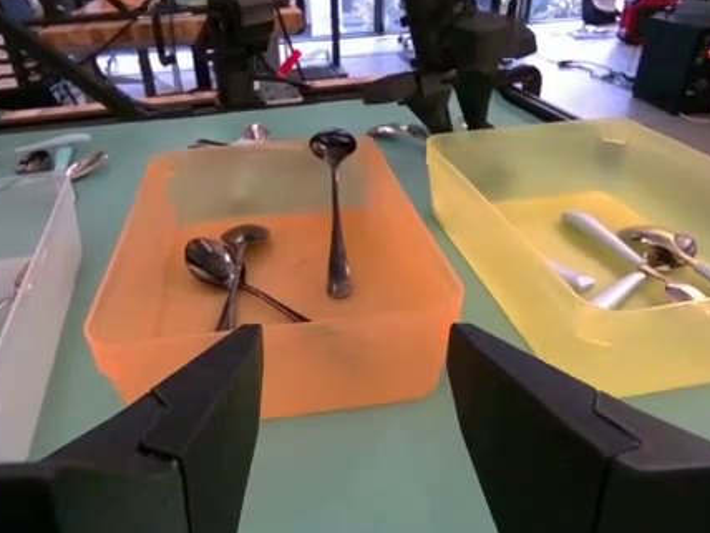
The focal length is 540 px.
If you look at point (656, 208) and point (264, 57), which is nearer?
point (656, 208)

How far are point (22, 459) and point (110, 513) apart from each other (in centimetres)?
28.9

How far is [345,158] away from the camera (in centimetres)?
47.4

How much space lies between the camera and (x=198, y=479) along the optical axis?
0.062 metres

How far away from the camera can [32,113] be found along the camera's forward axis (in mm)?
830

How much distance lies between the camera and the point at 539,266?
12.54 inches

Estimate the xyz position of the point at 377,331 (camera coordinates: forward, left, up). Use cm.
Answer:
(26.5, -1.0, -3.2)

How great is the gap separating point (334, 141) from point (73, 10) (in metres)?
1.919

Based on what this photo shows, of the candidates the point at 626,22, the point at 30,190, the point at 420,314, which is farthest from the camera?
the point at 626,22

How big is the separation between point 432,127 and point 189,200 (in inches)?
10.36

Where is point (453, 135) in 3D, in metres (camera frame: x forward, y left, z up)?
(0.466, -0.083, 0.112)

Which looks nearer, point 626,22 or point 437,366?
point 437,366

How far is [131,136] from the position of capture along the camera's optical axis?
0.738 meters

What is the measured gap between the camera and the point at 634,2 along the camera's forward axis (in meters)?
5.169

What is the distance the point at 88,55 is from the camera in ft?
5.729

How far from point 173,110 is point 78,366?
601mm

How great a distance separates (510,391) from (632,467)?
24 mm

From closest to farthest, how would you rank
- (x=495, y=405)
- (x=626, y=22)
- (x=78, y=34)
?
(x=495, y=405)
(x=78, y=34)
(x=626, y=22)

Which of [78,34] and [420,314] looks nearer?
[420,314]

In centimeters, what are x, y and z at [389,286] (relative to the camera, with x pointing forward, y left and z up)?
(40.1, -2.4, -1.5)

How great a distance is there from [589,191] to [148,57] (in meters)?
1.746

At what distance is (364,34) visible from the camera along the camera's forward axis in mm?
4848

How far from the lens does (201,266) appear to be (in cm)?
39.5
